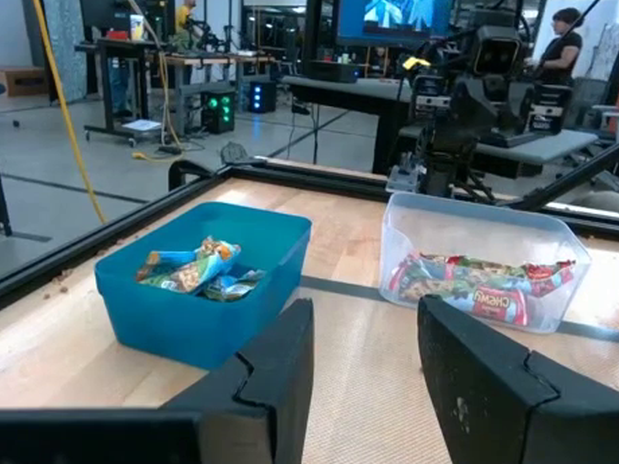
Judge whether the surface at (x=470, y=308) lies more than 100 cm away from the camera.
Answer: No
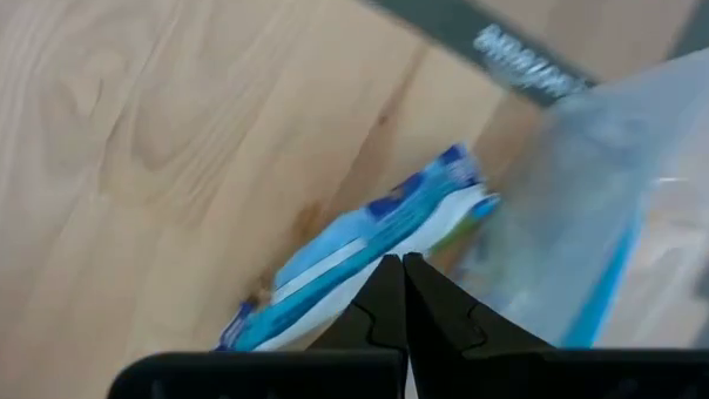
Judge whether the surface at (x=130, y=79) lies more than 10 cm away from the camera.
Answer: Yes
